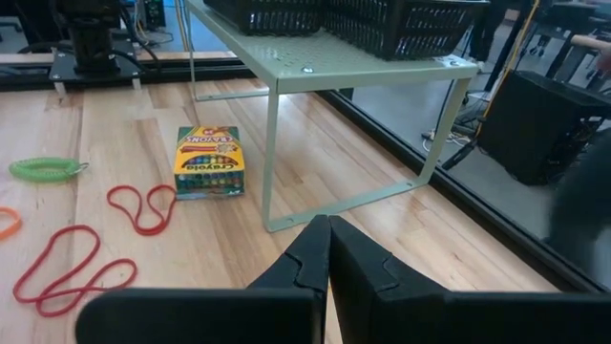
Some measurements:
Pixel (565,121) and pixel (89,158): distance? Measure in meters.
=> 2.22
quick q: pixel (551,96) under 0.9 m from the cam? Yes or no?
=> No.
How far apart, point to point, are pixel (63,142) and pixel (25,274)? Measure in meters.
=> 0.20
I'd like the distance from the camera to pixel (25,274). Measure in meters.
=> 0.24
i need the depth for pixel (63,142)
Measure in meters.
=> 0.38
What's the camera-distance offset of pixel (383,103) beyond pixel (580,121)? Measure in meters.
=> 1.05
